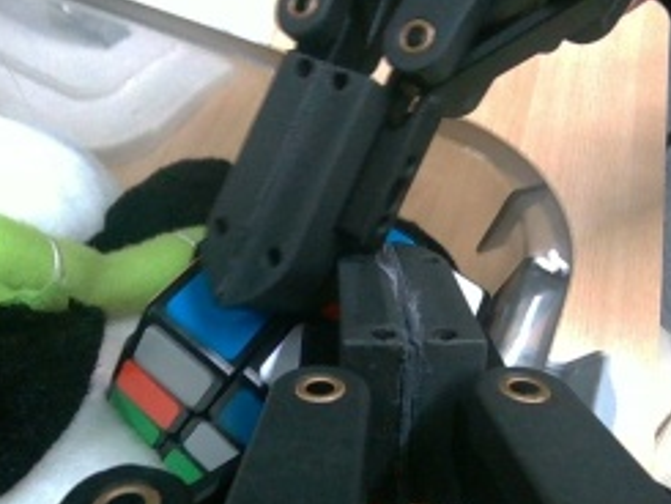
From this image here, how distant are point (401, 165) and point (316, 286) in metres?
0.03

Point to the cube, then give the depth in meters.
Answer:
[190,357], 0.107 meters

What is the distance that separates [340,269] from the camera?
0.361ft

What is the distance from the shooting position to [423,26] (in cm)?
9.6

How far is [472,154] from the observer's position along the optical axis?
5.98 inches

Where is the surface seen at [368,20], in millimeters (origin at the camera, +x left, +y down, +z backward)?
(-6, -43, -112)

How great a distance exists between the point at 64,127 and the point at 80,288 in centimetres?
21.8

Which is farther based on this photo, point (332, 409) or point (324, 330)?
point (324, 330)

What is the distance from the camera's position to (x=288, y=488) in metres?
0.06

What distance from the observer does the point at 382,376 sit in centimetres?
7.7

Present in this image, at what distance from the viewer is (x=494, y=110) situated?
340 millimetres

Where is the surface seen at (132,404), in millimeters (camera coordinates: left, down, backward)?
(39, 29, -113)

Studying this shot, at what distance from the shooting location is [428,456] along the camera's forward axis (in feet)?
0.26

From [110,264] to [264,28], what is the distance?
0.27 m

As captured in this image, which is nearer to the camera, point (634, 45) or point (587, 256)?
point (587, 256)

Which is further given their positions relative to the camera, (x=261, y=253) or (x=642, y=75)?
(x=642, y=75)

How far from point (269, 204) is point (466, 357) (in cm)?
4.4

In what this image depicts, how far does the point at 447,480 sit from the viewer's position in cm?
8.1
